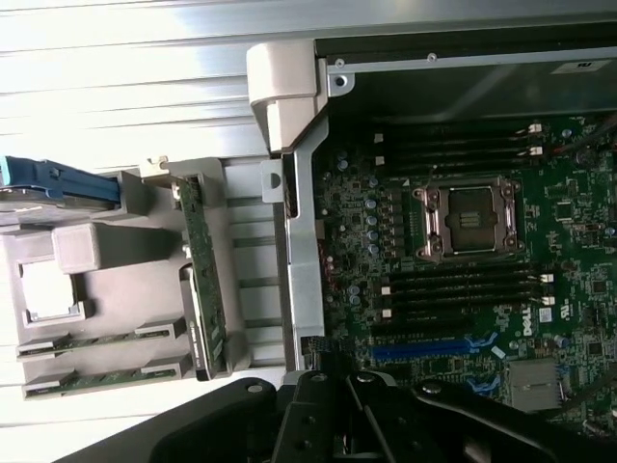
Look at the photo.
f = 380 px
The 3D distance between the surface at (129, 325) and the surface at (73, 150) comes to 0.179 m.
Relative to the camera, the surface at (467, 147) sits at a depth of 0.352 m.
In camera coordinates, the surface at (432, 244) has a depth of 0.349 m.
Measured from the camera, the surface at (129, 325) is 0.359 m away.
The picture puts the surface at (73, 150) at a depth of 0.368 m.
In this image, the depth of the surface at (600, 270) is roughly 0.357 m.
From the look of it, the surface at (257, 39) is 0.370 m from the camera.
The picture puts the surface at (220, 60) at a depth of 0.370 m.
